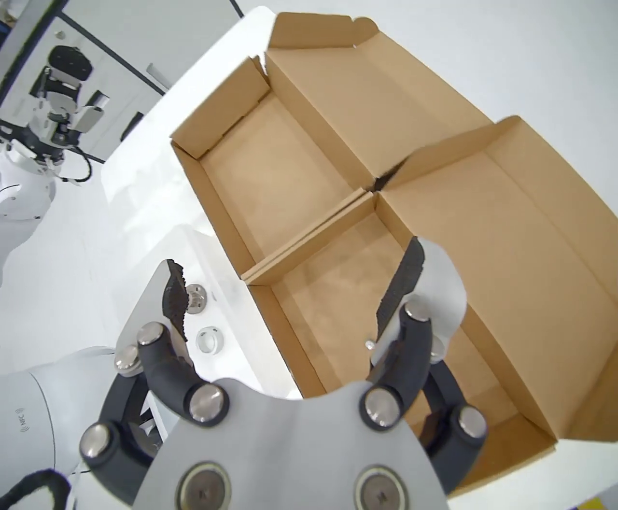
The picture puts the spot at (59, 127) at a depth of 307 mm.
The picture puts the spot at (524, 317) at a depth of 219 mm.
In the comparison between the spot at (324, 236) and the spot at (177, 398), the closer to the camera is the spot at (177, 398).
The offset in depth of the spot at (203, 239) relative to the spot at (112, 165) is -226 mm.
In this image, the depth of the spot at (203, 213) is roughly 465 mm.
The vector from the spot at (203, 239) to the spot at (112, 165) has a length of 460 mm.
